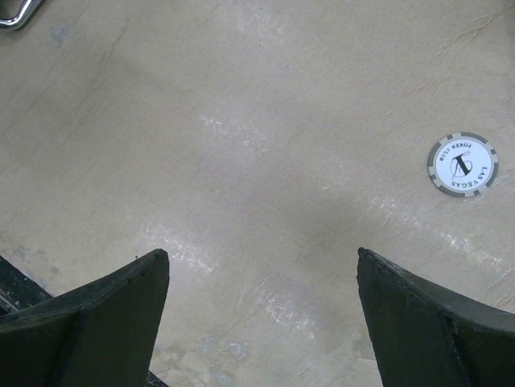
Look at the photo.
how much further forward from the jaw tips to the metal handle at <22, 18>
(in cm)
21.1

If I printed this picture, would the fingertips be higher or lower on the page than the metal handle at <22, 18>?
lower

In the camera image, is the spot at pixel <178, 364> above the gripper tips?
no

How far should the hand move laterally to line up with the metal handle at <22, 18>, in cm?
19.2 left

